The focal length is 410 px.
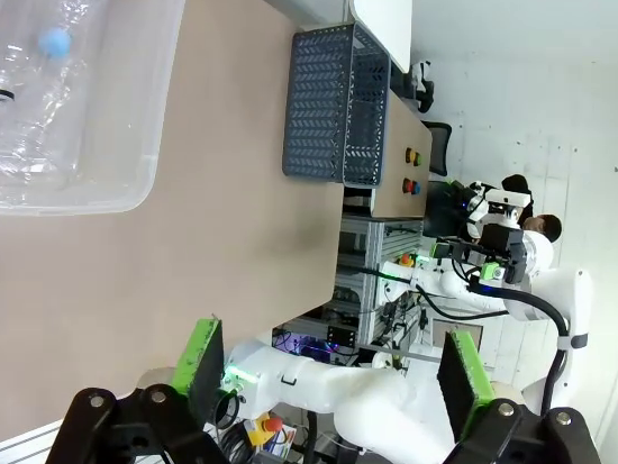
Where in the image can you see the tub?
(121, 187)

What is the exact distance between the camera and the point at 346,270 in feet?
6.362

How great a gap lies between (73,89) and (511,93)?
2.861 metres

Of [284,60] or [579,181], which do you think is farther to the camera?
[579,181]

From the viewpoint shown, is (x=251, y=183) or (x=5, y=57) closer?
(x=5, y=57)

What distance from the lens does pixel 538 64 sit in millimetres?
2420

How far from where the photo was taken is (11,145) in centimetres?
31.3

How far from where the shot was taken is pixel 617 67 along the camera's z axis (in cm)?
214.5

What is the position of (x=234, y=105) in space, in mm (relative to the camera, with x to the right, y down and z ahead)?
(-115, -196, 602)

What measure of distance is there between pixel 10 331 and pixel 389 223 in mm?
1677

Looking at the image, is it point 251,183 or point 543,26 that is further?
point 543,26

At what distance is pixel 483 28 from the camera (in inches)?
92.20

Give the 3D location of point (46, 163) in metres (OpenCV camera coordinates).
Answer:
(-0.267, -0.070, 0.352)

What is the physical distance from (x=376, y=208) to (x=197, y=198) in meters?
1.162

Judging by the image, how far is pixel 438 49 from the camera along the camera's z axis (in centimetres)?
271.9

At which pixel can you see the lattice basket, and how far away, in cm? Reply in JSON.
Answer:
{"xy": [335, 103], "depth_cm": 68.6}

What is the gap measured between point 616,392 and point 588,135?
6.282 ft

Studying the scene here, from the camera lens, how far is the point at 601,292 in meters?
2.340

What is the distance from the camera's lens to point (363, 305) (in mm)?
1861
